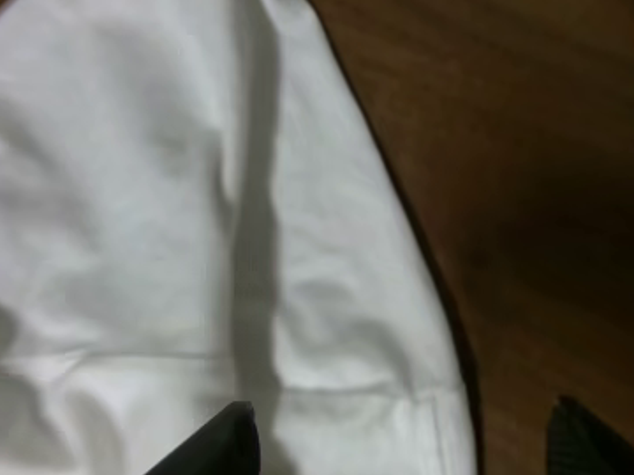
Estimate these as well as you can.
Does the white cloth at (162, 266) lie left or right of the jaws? Left.
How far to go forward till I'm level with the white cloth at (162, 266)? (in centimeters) 9.5 cm.
